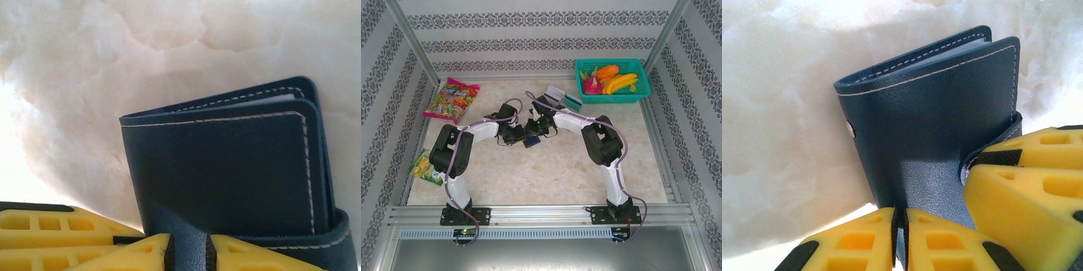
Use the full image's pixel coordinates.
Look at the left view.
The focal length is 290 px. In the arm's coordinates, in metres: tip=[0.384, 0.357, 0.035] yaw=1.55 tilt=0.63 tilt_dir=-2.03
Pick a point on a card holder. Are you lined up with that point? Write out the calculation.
Card holder: at (226, 173)
Going straight down, the gripper lands at: (201, 239)
Error right in the picture ≈ 0.009 m
Error up in the picture ≈ 0.026 m
Picture right, in the arm's axes = (cos(yaw), sin(yaw)) = (cos(1.55), sin(1.55)) = (0.021, 1.000)
Picture up, in the arm's axes = (-sin(yaw), cos(yaw)) = (-1.000, 0.021)
Move = error right · picture right + error up · picture up = 0.009 · (0.021, 1.000) + 0.026 · (-1.000, 0.021) = (-0.026, 0.010) m
Goal = tip + move = (0.384, 0.357) + (-0.026, 0.010) = (0.358, 0.367) m
Length of the move = √((-0.026)² + 0.010²) = 0.028 m
Lined up (within 0.02 m)? 0.028 ≥ 0.02, so no
